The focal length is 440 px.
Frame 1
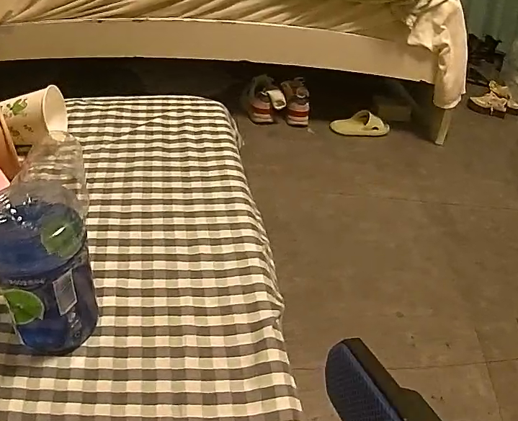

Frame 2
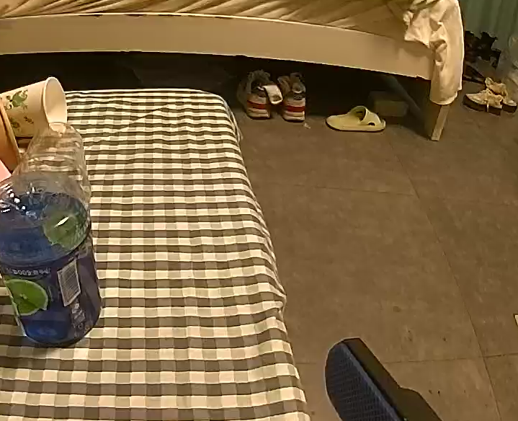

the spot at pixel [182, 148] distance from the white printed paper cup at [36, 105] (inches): 6.7
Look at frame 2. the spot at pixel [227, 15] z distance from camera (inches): 53.6
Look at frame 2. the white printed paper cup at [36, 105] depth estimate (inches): 16.9
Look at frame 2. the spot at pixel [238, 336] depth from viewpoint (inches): 12.5
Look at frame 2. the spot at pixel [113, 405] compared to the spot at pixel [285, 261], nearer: spot at pixel [113, 405]
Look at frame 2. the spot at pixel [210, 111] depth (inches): 22.3
